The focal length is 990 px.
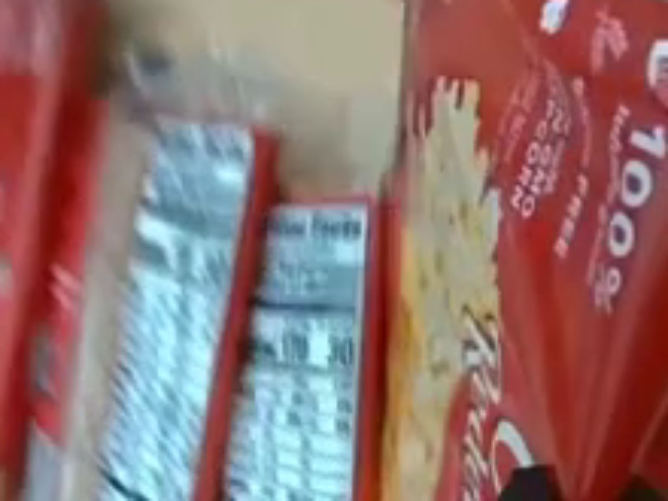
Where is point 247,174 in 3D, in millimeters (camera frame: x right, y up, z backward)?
(-20, 18, -254)

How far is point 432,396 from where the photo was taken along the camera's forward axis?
0.13 metres

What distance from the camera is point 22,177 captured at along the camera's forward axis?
30.2 cm

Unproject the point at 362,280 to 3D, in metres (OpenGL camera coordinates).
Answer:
(0.008, -0.007, -0.236)

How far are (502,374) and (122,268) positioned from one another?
7.26 inches

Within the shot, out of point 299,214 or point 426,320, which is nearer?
point 426,320

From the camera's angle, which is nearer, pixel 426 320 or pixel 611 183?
pixel 611 183

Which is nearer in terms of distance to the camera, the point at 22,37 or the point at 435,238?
the point at 435,238

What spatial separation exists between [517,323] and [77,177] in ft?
0.70

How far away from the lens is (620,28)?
9.6 cm

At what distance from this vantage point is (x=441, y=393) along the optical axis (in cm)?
12.8

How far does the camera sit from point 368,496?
0.761 ft

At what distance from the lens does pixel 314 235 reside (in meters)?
0.25

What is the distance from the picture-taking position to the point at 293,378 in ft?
0.81

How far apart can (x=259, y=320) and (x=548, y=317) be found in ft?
0.52

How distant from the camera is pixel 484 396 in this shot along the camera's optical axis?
11.5cm

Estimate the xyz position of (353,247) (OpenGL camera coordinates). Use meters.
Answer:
(0.006, 0.000, -0.239)

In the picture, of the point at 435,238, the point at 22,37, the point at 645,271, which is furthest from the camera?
the point at 22,37

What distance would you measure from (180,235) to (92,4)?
8.2 centimetres

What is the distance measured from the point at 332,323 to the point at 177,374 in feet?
0.15

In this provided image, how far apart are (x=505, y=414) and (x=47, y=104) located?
222mm

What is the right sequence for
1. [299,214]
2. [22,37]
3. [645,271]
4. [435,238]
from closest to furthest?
[645,271], [435,238], [299,214], [22,37]

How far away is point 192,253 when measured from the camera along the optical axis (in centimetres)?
26.1
